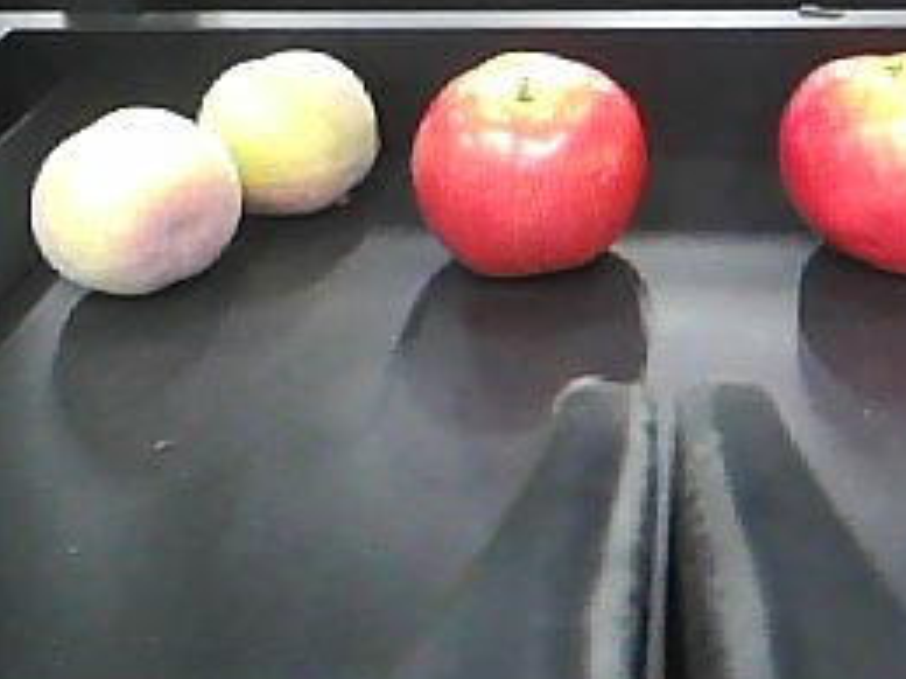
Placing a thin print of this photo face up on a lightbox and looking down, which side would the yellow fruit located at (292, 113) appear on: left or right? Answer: left
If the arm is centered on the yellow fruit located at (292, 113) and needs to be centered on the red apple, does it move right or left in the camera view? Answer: right
